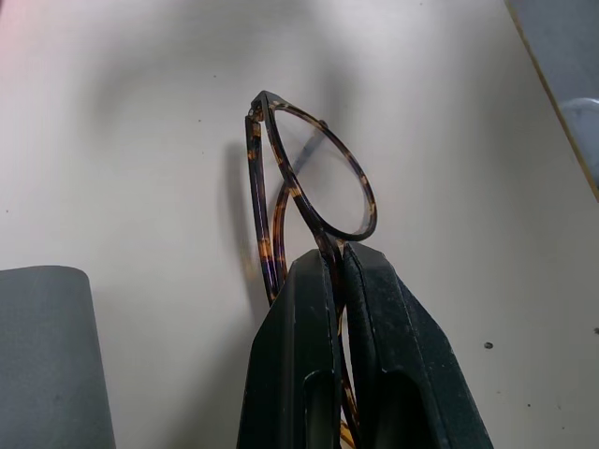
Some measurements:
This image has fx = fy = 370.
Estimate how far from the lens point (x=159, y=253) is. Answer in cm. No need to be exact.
13

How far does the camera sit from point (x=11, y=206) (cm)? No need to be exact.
14

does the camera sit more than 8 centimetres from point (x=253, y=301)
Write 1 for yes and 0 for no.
1

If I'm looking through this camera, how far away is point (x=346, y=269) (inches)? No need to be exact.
3

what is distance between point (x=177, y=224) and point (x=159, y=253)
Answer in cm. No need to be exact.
1

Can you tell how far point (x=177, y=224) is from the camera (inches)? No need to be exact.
5

